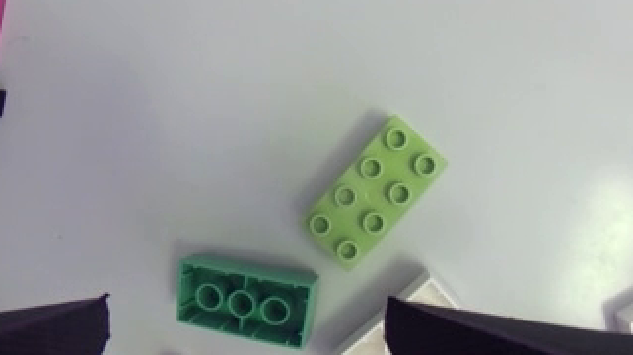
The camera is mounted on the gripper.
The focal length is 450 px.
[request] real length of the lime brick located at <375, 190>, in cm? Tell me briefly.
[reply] 6.1 cm end to end.
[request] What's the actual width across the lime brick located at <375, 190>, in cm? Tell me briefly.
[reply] My estimate is 3.0 cm.
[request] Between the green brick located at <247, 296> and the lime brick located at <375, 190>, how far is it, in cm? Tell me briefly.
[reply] Roughly 7.8 cm in a straight line.
